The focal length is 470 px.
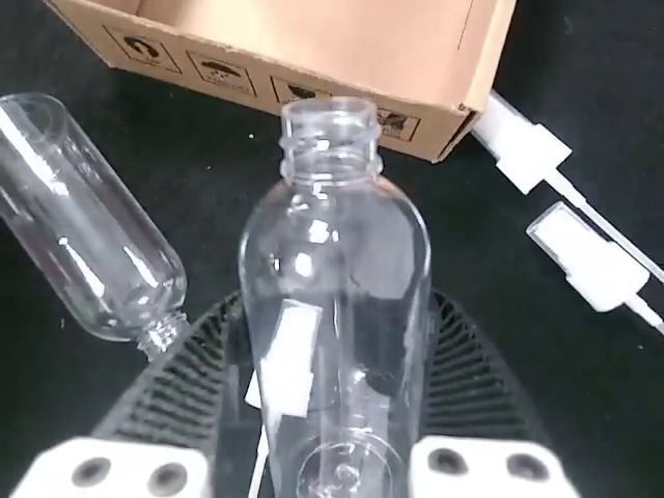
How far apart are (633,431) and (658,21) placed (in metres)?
0.17

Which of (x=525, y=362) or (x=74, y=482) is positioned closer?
(x=74, y=482)

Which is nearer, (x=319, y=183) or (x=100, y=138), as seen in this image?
(x=319, y=183)

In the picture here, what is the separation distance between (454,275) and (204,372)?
0.12m

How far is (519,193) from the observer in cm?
19.5

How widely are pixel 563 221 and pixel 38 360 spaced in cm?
21.8

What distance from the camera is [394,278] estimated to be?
0.10 m

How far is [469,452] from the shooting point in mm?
78

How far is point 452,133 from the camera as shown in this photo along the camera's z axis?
6.53 inches

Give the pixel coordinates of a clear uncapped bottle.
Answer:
(332, 208)

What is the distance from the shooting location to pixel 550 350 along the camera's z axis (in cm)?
18.7

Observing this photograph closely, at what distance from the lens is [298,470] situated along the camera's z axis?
111 mm

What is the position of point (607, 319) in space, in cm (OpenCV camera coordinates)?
(11.2, 3.0, 18.8)

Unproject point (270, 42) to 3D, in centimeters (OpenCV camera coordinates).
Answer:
(-2.4, -8.7, 20.6)

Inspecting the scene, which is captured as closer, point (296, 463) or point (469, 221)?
point (296, 463)

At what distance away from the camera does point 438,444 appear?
7.9cm

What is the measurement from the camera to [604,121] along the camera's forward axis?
19.8 centimetres

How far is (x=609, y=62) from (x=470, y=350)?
164 millimetres
